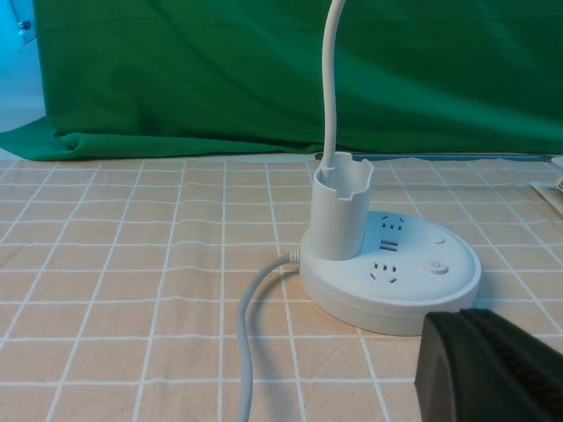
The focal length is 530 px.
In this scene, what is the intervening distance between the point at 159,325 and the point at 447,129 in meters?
0.439

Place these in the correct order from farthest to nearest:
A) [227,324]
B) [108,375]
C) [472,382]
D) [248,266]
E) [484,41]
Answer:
[484,41] → [248,266] → [227,324] → [108,375] → [472,382]

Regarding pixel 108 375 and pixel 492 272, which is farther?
pixel 492 272

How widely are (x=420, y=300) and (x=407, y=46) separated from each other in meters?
0.357

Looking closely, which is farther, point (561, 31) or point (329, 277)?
point (561, 31)

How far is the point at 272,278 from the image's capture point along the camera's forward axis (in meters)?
0.413

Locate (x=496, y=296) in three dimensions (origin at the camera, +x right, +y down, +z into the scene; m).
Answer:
(0.163, 0.065, 0.410)

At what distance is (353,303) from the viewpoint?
35.9cm

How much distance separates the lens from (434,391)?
10.7cm

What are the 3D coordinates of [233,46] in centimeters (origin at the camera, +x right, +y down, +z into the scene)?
(-5.4, -18.4, 59.0)

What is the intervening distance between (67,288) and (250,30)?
1.137 ft

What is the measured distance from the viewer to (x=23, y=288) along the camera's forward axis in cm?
38.5

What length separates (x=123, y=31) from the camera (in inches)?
22.65

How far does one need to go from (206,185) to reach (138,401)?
0.285 metres

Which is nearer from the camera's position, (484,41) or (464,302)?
(464,302)

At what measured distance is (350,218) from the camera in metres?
0.369

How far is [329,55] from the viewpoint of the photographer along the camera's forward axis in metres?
0.357

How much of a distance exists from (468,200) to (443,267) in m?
0.195

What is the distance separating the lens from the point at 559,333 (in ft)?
1.231

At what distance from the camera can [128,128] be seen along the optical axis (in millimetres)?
618

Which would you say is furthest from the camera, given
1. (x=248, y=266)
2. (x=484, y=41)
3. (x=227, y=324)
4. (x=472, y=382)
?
(x=484, y=41)

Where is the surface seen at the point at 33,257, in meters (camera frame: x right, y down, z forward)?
(-0.200, 0.038, 0.420)

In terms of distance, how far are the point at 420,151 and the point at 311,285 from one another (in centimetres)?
33.6
